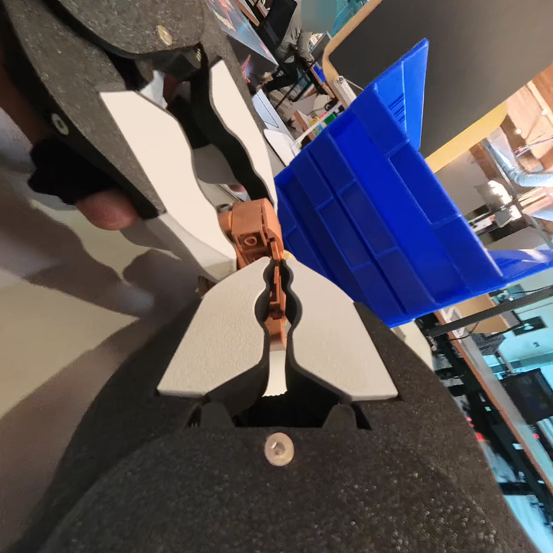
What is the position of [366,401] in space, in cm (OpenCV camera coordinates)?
(2.3, 3.2, 6.3)

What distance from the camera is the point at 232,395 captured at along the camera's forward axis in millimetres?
68

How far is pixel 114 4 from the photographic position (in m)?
0.081

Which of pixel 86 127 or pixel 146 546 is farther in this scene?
pixel 86 127

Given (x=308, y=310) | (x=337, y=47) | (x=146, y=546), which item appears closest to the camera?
(x=146, y=546)

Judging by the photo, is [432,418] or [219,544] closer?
[219,544]

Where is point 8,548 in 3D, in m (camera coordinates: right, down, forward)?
(-0.094, 0.096, 0.088)

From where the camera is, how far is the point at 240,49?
42.2 cm

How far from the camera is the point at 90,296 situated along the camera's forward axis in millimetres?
144

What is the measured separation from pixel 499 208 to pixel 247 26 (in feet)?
4.970

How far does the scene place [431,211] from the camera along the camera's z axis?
0.209 m

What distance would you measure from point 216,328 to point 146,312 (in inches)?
4.08

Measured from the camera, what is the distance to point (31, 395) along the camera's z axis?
0.109 m

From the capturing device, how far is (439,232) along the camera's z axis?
0.207m

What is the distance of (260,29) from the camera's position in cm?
316.3

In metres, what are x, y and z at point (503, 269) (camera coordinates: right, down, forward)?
(0.198, -0.005, 0.214)

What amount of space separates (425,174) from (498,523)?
0.226 metres

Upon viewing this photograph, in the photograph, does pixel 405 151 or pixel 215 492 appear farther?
pixel 405 151

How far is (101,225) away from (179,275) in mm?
93

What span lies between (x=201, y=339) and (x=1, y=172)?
16.7 cm

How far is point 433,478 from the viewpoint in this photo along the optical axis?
0.046 metres

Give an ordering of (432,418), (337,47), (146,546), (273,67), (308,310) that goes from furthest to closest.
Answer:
(273,67), (337,47), (308,310), (432,418), (146,546)

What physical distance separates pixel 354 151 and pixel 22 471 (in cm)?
30.4
